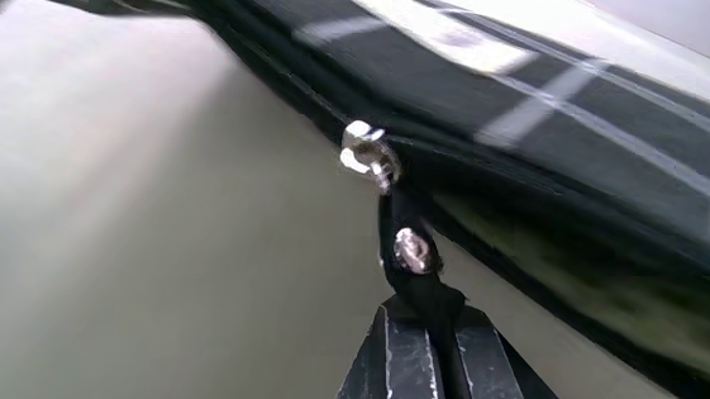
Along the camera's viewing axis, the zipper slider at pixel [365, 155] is 8.9 centimetres out.
